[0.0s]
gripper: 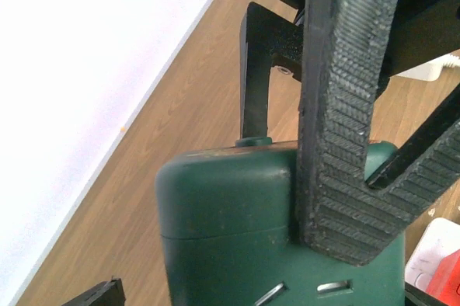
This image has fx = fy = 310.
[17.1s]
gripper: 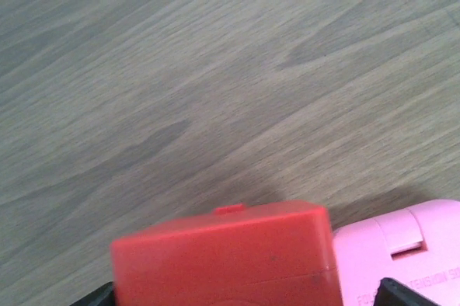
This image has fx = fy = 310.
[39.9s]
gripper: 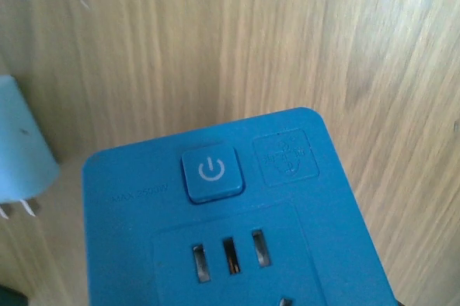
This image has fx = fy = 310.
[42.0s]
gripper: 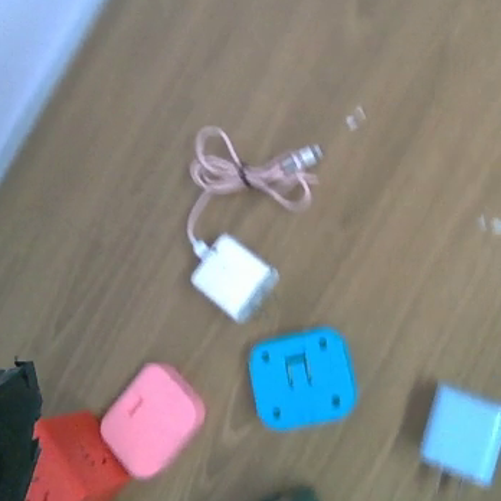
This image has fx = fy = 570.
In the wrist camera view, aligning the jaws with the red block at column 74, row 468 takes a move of 13.8 cm left and 23.0 cm down.
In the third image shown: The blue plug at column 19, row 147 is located 10.1 cm from the end effector's fingertips.
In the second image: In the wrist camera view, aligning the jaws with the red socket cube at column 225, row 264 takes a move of 0.6 cm left and 2.4 cm up.
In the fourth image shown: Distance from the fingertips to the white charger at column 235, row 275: 28.7 cm.
